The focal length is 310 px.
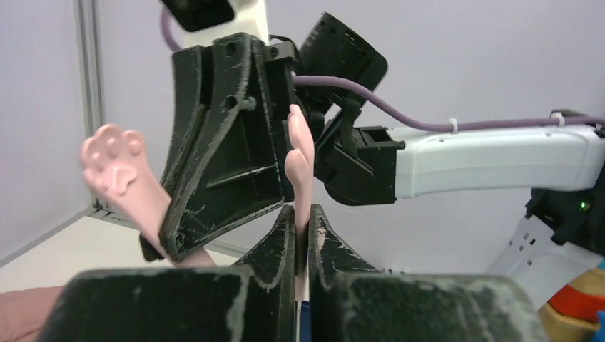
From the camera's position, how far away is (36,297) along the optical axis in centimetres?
46.3

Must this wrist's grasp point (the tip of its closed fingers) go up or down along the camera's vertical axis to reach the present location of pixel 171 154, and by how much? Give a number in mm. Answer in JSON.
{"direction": "up", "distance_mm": 28}

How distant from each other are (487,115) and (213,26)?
552mm

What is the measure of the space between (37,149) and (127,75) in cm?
22.2

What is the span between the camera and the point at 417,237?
705 millimetres

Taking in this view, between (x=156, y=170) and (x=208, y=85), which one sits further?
(x=156, y=170)

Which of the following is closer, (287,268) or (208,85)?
(287,268)

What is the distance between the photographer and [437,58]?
553mm

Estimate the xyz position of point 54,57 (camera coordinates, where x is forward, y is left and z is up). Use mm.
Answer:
(575, 476, 217)

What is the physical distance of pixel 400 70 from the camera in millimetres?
570

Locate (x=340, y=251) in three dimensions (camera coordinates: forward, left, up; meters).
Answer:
(0.089, -0.010, -0.023)

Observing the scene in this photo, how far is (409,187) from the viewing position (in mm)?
283

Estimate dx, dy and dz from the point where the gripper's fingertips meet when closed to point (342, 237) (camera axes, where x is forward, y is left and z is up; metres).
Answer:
(0.581, -0.084, -0.136)

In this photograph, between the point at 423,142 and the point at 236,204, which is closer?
the point at 236,204

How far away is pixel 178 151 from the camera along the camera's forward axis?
0.153 metres

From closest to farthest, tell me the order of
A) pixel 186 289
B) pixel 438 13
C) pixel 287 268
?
pixel 186 289 → pixel 287 268 → pixel 438 13

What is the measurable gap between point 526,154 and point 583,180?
59mm

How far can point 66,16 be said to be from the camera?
0.577 metres

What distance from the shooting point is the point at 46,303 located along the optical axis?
0.453 m

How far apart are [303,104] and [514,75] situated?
494mm

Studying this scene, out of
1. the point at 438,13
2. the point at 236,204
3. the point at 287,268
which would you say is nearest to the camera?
the point at 287,268

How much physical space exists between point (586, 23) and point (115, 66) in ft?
2.887

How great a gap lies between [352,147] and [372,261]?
21.68 inches

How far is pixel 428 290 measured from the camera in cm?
3.3

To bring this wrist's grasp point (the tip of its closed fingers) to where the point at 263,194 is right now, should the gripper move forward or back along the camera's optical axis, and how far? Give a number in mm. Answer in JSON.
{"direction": "forward", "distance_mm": 35}

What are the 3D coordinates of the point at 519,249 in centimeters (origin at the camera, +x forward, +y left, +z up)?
(34.3, -23.8, -8.7)

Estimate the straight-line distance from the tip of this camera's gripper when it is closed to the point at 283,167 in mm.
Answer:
42
